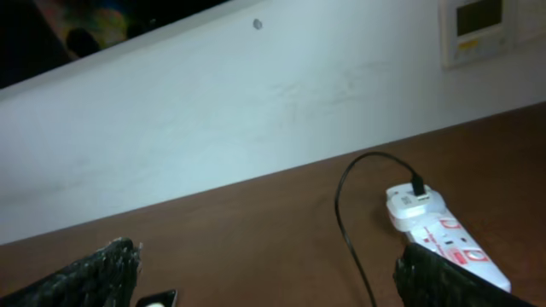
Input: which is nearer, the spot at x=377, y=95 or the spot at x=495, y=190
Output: The spot at x=495, y=190.
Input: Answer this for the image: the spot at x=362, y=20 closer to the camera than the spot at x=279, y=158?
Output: Yes.
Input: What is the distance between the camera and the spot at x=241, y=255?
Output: 47.4 centimeters.
